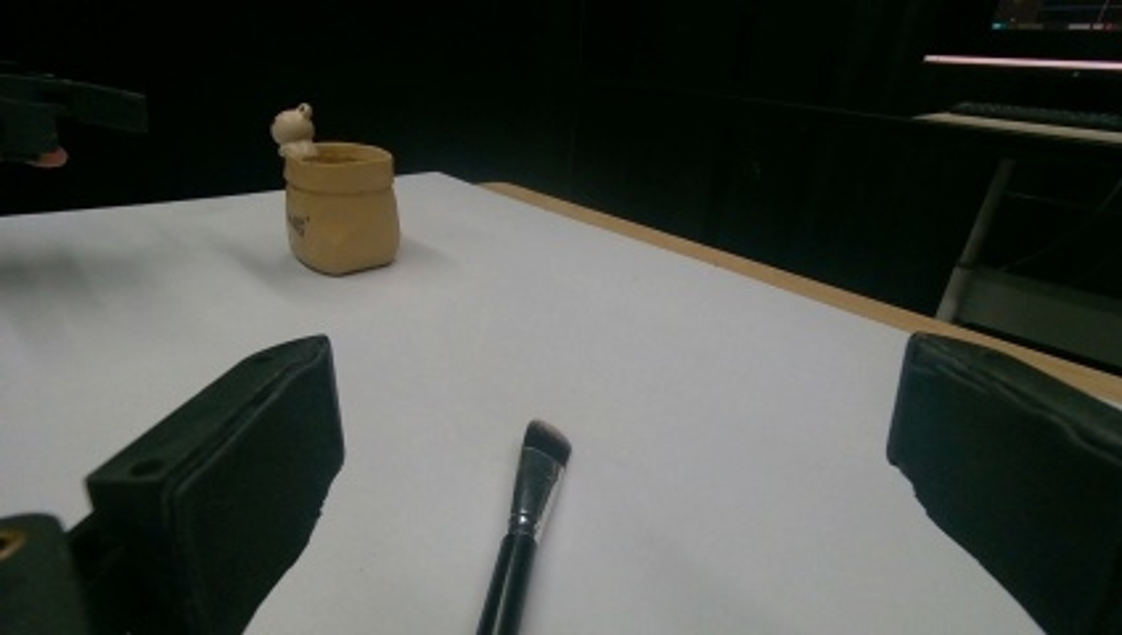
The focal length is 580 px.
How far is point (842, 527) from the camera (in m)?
0.22
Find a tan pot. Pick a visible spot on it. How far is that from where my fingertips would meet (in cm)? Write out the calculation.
Where the fingertips would meet: at (605, 350), depth ≈ 11.2 cm
Tan pot: at (340, 205), depth ≈ 38.0 cm
Ahead = object depth - fingertip depth = 38.0 - 11.2 = 26.8 cm
Right of the fingertips ≈ -15.4 cm
Down from the fingertips ≈ -8.1 cm
Total distance = √(ahead² + right² + down²) = √(26.8² + (-15.4)² + (-8.1)²) = 32.0 cm
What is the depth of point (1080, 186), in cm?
144.5
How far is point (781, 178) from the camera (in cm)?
171.9
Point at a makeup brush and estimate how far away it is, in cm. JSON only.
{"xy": [546, 448], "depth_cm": 23.5}
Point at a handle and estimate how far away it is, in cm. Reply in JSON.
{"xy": [509, 564], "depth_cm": 18.2}
